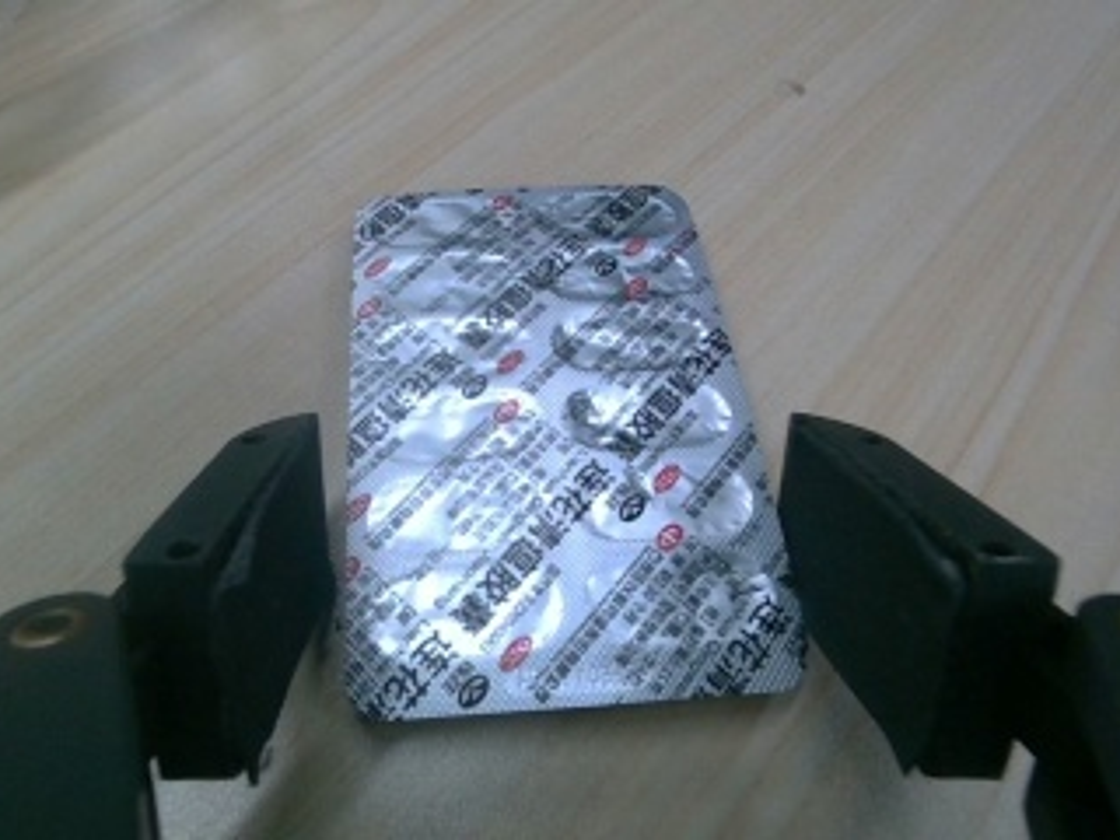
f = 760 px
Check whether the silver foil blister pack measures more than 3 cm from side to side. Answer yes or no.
Yes
